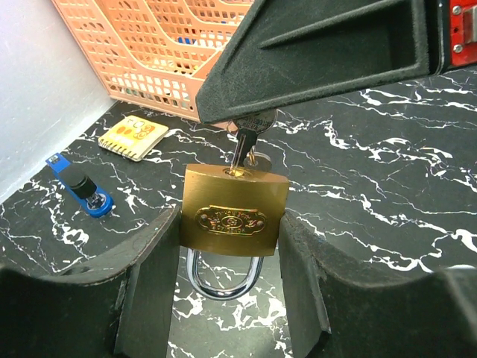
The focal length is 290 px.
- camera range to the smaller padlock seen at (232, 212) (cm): 13
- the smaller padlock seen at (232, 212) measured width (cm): 5
